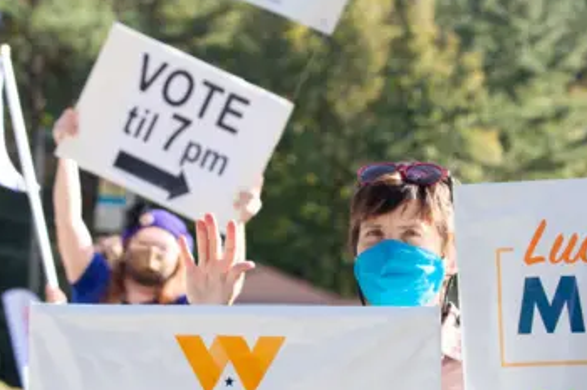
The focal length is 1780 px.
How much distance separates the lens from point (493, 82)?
2042 inches

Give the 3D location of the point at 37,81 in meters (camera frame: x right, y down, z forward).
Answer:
(-6.79, -3.03, 47.50)

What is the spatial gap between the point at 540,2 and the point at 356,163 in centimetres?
1364

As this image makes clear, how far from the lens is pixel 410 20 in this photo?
4677cm

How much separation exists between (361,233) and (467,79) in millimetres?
42510

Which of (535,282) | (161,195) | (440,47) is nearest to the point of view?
(535,282)

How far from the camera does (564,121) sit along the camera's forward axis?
51877mm

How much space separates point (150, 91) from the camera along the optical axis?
831 cm

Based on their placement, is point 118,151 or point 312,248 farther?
point 312,248

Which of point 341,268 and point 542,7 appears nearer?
point 341,268

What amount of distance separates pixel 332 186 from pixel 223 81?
37.8 m

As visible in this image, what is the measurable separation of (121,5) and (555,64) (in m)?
16.4

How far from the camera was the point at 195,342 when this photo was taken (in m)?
3.91

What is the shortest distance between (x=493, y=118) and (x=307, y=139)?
17.5 ft

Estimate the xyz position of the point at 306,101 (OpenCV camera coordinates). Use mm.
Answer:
(327, -2436, 46239)

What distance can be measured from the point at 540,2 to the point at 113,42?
49035 mm

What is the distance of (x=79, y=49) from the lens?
43.8 metres

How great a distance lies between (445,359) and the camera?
393cm

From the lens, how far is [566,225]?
3891 mm

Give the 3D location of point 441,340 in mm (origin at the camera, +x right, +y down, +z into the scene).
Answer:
(323, 317, 3869)

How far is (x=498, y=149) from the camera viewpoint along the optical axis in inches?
1784

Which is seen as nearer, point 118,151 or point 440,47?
point 118,151

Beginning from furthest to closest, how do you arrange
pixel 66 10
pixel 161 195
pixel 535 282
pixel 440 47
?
pixel 440 47 → pixel 66 10 → pixel 161 195 → pixel 535 282
